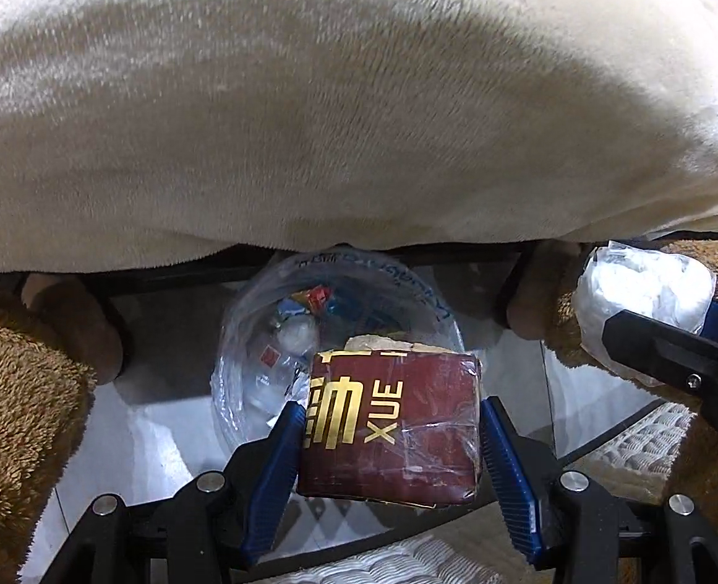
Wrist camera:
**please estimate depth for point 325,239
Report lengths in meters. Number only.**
0.208

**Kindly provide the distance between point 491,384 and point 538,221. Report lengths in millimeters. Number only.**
390

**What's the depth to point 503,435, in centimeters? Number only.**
9.2

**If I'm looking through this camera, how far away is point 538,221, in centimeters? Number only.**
22.1

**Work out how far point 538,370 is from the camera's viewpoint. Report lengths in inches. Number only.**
22.7

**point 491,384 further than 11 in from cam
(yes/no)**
yes

